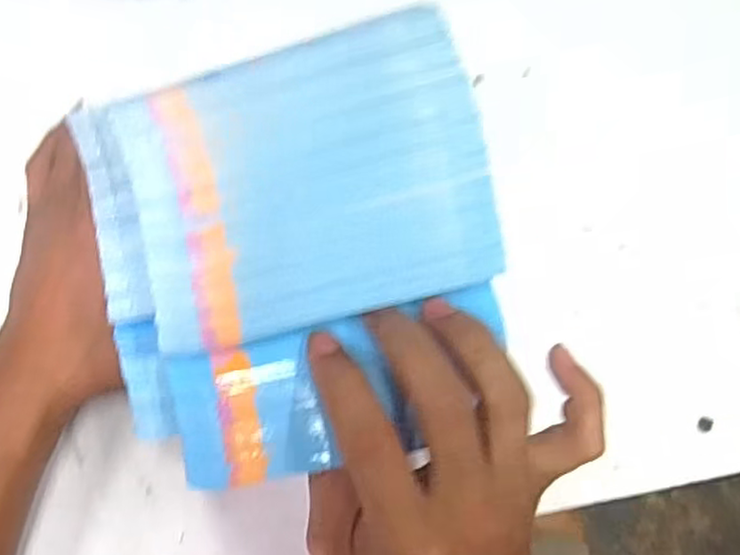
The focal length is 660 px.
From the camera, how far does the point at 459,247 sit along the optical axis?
0.246 m

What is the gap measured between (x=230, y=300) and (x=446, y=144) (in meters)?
0.097

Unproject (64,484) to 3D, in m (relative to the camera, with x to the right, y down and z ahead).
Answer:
(-0.153, 0.103, 0.320)

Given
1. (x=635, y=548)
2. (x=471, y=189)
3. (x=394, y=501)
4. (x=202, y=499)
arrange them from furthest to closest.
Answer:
(x=635, y=548) > (x=202, y=499) > (x=471, y=189) > (x=394, y=501)

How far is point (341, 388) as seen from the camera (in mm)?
230

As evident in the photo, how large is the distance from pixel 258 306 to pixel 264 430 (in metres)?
0.050

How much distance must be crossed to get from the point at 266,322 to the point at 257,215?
38 mm

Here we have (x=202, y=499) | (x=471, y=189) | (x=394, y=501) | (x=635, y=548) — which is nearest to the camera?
(x=394, y=501)

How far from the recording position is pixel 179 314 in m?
0.228

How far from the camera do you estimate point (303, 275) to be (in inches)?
9.34

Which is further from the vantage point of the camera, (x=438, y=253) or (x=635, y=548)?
(x=635, y=548)

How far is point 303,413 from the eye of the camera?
9.87 inches

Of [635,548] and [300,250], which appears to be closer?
[300,250]

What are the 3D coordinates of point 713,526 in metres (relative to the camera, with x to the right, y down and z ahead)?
(0.509, 0.373, 1.061)

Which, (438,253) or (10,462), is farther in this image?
(10,462)

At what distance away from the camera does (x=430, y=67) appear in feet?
0.806

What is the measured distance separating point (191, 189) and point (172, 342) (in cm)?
5.4

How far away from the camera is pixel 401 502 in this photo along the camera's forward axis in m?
0.225

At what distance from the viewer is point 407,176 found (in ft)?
0.793

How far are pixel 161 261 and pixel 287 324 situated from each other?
50 mm

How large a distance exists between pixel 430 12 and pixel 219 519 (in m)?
0.260

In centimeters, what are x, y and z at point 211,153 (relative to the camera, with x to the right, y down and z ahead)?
(-5.7, -4.4, 23.0)

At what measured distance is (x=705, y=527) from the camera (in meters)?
1.059
